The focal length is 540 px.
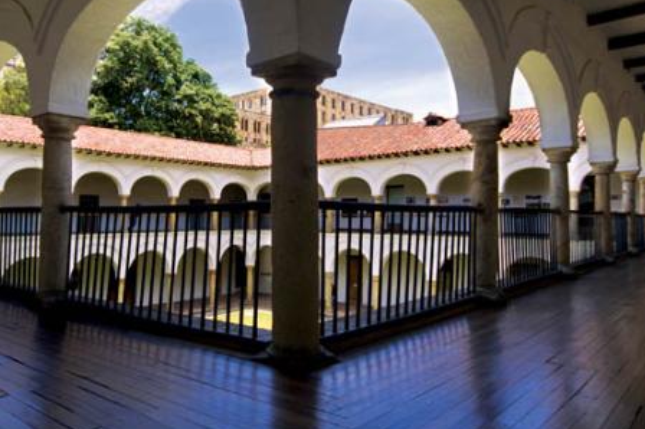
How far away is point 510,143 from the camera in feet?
51.6

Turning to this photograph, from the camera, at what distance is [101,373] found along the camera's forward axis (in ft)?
9.86

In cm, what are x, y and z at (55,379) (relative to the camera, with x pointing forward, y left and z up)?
(287, 146, -90)

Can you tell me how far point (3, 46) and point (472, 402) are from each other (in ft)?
20.8

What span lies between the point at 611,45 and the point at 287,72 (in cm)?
893

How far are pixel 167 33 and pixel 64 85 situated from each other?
20.2 m

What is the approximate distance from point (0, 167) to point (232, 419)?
14.2 m

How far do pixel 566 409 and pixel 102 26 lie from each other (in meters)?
4.74

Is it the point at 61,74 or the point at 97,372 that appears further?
the point at 61,74

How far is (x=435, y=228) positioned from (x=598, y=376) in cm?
190

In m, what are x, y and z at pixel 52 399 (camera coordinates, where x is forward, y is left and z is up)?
(2.56, 1.32, -0.90)

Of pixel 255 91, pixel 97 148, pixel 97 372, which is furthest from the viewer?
pixel 255 91

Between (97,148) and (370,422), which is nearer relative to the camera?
(370,422)

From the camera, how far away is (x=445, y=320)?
4.82 metres

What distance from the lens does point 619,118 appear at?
1070cm

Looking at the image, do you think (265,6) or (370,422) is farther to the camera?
(265,6)

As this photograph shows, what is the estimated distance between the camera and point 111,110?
21.8 meters

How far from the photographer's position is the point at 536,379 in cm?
322

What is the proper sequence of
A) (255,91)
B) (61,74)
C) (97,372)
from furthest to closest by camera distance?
(255,91), (61,74), (97,372)

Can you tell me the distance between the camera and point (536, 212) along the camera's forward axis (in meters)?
7.53

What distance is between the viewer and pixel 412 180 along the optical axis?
64.8ft

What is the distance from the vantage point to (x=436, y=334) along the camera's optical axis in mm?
4269

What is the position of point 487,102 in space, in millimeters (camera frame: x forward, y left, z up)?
(5833, -1691, 1191)
